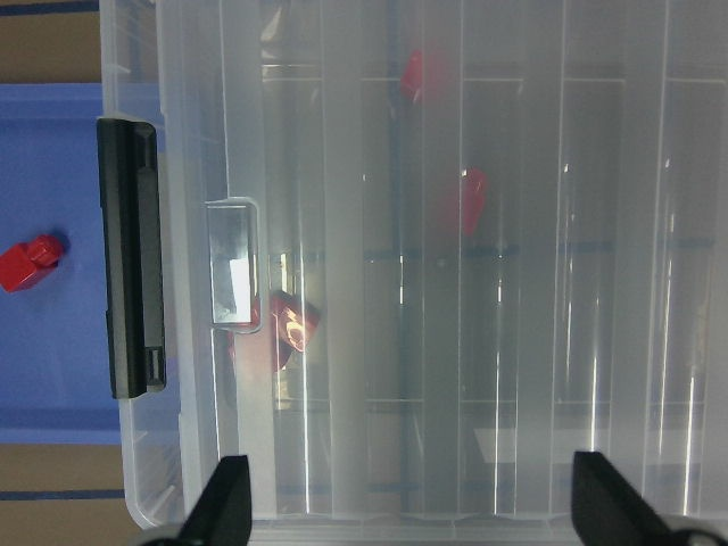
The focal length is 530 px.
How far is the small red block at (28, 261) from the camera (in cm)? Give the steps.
Real size ≈ 3.8 cm
Opposite edges: (17, 244), (41, 279)
Apparent size = √((41 - 17)² + (279 - 244)²) = 42 px
Depth = focal length · real size / apparent size = 530 · 3.8 / 42 = 48.0 cm
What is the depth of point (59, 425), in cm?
51.1
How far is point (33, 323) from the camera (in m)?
0.515
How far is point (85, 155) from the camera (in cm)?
49.6
